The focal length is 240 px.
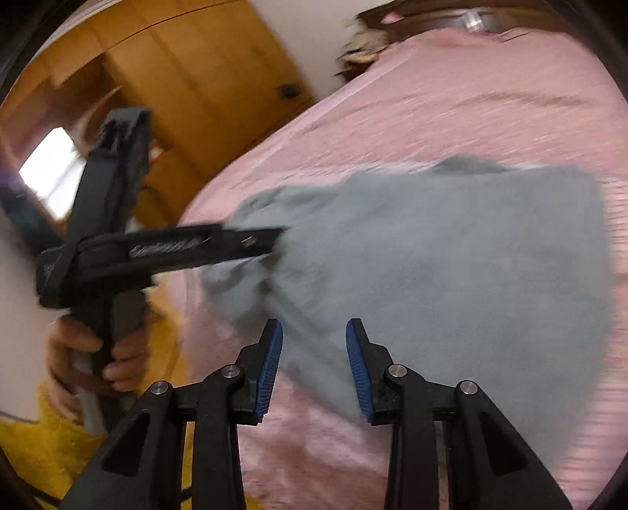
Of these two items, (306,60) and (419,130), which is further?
(306,60)

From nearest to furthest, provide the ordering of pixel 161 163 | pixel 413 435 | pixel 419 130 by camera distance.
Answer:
pixel 413 435, pixel 419 130, pixel 161 163

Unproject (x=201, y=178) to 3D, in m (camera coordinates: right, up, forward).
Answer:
(-0.865, 0.664, 1.647)

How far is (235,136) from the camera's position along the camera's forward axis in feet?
5.576

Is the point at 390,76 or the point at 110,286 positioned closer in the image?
the point at 110,286

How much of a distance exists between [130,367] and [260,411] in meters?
0.128

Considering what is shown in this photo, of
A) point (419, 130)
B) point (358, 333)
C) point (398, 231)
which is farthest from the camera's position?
point (419, 130)

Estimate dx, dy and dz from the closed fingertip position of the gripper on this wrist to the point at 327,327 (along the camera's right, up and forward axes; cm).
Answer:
(0.7, 0.0, 0.7)

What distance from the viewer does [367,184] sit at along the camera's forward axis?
0.197 meters

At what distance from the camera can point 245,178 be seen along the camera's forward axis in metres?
0.423

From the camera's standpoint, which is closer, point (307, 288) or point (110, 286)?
point (110, 286)

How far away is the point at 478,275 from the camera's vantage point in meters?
0.107

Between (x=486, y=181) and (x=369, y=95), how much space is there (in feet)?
1.467

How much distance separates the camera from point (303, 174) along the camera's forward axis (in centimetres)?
29.4

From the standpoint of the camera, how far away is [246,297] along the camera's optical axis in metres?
0.189

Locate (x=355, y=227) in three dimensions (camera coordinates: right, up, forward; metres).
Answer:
(0.031, 0.027, 0.175)

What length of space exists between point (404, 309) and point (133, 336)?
176mm

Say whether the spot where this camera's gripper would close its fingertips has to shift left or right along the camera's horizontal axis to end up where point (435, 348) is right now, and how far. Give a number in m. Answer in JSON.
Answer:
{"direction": "right", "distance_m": 0.057}

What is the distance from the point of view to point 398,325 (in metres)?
0.118

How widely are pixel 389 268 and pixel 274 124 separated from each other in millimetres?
2205

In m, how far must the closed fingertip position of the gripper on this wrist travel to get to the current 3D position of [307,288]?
0.039

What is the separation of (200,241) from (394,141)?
0.225 m

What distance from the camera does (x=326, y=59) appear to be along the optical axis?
5.733 feet

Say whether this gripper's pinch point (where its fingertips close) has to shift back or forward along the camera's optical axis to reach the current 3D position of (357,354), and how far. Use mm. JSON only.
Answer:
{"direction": "back", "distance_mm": 35}

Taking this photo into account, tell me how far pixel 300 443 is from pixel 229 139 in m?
2.022

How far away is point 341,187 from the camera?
218 millimetres

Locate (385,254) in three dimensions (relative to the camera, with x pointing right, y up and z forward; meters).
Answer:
(0.044, 0.006, 0.146)
